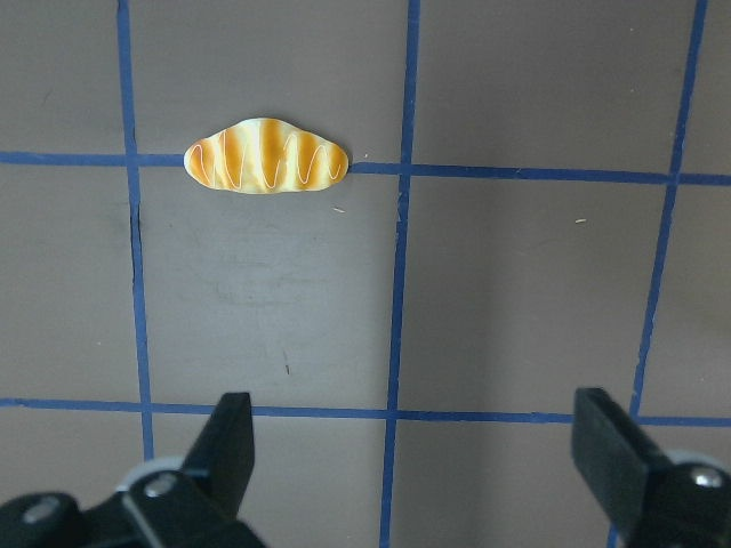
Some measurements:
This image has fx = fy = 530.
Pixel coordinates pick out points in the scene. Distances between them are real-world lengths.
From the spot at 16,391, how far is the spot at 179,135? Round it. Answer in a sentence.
The distance from the spot at 16,391 to the spot at 179,135 is 30 cm.
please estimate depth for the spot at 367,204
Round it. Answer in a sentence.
The spot at 367,204 lies at roughly 48 cm from the camera.
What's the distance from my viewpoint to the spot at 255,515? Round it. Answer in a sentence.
From where the picture was taken, the spot at 255,515 is about 55 cm away.
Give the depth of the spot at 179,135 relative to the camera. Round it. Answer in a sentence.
The range from the camera to the spot at 179,135 is 46 cm.
